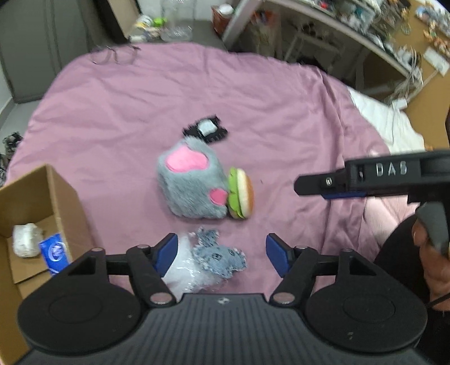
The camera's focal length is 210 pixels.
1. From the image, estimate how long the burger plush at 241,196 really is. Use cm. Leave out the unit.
5.9
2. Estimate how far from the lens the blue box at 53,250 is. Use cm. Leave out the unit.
17.1
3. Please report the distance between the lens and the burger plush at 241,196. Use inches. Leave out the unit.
9.3
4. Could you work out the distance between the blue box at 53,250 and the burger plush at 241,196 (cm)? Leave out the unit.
23.0
